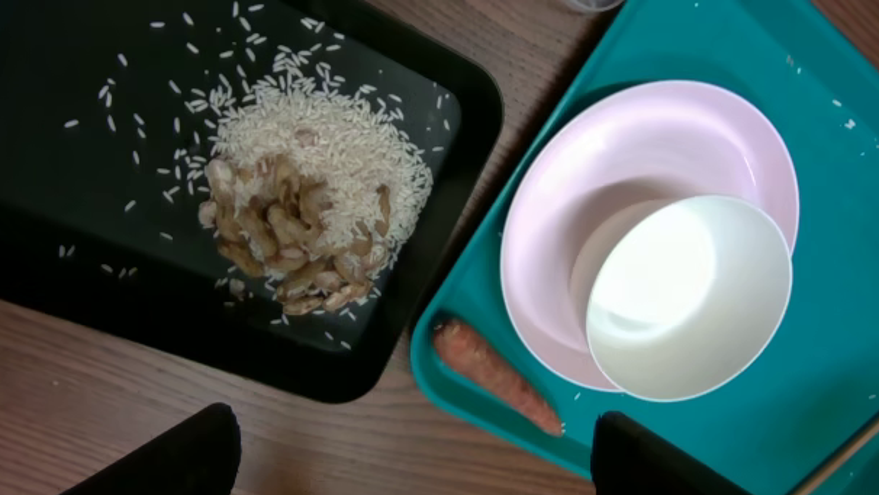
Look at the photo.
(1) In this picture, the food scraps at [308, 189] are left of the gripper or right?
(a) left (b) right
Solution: a
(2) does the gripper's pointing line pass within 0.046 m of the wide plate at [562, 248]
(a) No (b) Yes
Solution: a
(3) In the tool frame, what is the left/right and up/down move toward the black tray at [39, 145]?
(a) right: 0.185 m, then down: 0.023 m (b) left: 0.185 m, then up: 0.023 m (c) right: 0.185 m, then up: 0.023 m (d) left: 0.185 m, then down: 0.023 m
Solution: b
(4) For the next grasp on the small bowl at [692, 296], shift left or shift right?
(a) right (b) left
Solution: a
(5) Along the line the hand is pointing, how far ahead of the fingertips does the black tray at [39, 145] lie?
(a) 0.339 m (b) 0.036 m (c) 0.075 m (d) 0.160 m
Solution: d
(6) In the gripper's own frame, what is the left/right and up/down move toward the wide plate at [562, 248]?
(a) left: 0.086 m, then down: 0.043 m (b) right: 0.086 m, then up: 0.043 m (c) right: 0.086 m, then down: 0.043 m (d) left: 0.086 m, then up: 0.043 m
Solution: c
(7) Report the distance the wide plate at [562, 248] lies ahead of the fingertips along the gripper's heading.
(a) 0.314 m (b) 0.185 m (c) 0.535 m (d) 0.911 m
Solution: b
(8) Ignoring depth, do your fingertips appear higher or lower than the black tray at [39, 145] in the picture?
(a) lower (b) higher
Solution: a
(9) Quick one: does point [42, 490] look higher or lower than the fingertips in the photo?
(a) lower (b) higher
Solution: a
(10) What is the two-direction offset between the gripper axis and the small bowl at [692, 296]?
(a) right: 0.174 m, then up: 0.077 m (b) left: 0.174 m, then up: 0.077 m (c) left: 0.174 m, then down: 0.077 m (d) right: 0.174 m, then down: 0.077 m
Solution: d
